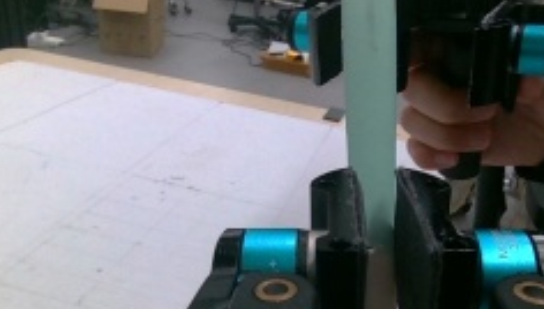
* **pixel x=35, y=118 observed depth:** 0.477 meters
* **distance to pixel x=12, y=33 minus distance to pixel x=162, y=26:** -1.785 meters
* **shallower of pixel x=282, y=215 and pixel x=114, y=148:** pixel x=282, y=215
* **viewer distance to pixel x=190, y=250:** 0.315 meters
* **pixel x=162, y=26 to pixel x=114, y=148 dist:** 2.807 meters
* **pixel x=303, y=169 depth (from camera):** 0.434 meters
